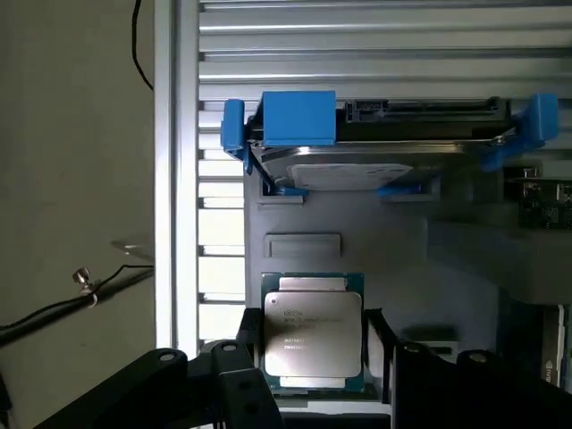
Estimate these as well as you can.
**Question:** From the viewpoint of this shot, is the blue caddy seen at (299, 119) under 300 millimetres away?
**Answer:** yes

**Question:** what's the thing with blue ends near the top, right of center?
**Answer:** a hard drive in a blue caddy

**Question:** Which one is closer up, the spot at (254, 155) or the point seen at (303, 244)?
**Answer:** the spot at (254, 155)

**Question:** Estimate how far from the lens the spot at (33, 355) is.
**Answer:** approximately 1188 millimetres

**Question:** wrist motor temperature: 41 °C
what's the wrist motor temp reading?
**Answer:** 41 °C

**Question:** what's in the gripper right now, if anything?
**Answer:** a CPU

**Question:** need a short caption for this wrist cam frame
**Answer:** Gripper holding a CPU above a grey tray

**Question:** depth of the cpu seen at (313, 326)
**Answer:** approximately 142 millimetres

